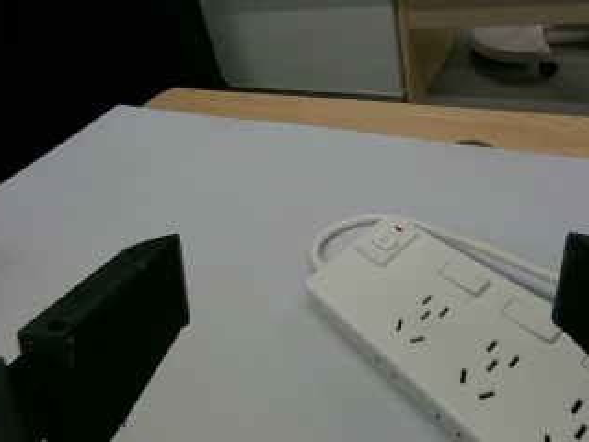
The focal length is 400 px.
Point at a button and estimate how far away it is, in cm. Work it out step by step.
Pixel: (461, 273)
Edges: (446, 265), (486, 288)
Size in pixels = √((486 - 446)² + (288 - 265)²) = 46 px
Actual size ≈ 2.8 cm
Depth = focal length × actual size / size in pixels = 400 × 2.8 / 46 = 24.3 cm
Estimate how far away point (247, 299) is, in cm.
29.8
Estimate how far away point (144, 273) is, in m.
0.076
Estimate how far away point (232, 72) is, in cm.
179.6
